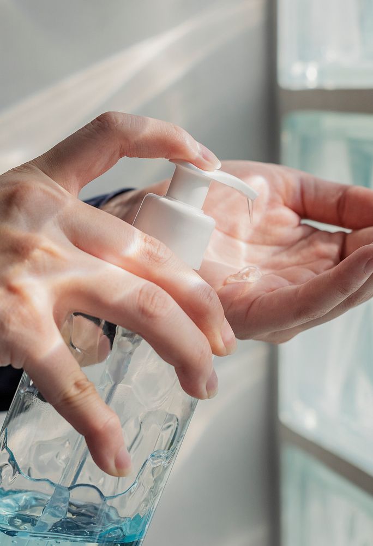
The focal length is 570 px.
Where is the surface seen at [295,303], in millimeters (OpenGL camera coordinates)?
(73, -20, -383)

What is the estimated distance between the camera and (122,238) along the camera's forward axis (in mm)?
322

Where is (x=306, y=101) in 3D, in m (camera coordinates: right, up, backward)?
(0.15, 0.22, -0.73)

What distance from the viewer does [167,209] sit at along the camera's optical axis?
338 millimetres

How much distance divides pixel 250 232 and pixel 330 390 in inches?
13.2

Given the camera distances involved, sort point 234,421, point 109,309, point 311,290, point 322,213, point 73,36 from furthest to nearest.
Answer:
point 234,421 → point 73,36 → point 322,213 → point 311,290 → point 109,309

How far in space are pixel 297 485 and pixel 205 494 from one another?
14 cm

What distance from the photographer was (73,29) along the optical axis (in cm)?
71

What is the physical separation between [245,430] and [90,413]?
63 cm

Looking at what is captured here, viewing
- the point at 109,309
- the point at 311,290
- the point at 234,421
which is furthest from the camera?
the point at 234,421

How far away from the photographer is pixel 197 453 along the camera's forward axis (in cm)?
85

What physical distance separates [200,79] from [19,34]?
237 millimetres

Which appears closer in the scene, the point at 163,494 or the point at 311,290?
the point at 311,290

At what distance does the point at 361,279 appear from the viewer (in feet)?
1.15

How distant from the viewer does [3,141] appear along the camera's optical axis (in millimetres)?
709

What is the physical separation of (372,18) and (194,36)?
229 mm

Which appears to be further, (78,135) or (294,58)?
(294,58)

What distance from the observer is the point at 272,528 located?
90 cm

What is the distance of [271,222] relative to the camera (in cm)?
53

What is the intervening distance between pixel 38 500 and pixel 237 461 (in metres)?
0.55

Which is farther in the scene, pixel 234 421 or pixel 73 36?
pixel 234 421

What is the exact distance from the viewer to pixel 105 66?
0.73 m

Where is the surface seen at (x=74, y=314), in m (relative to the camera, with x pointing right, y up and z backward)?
(-0.07, -0.03, -0.36)
